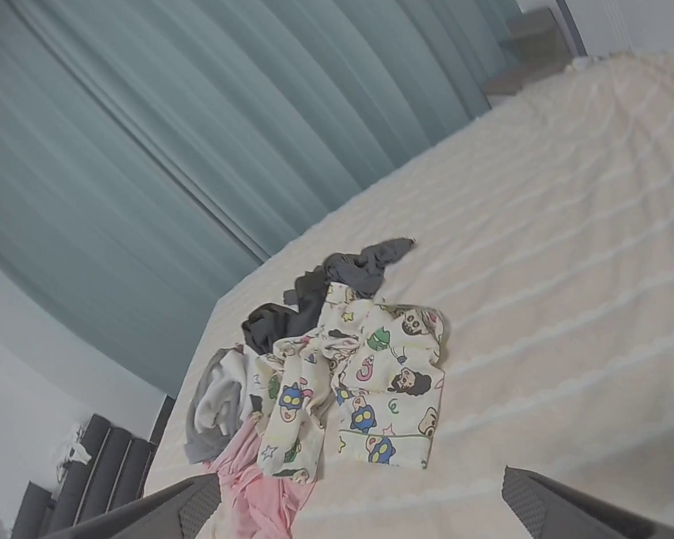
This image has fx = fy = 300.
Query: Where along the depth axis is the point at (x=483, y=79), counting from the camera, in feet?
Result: Roughly 4.1 feet
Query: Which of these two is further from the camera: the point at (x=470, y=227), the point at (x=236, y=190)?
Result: The point at (x=236, y=190)
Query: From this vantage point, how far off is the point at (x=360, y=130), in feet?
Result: Roughly 4.3 feet
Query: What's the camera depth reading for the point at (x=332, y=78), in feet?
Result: Roughly 3.9 feet
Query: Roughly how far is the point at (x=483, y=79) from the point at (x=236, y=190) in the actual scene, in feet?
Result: Roughly 4.3 feet
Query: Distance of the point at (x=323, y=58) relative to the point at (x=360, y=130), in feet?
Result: Roughly 1.1 feet
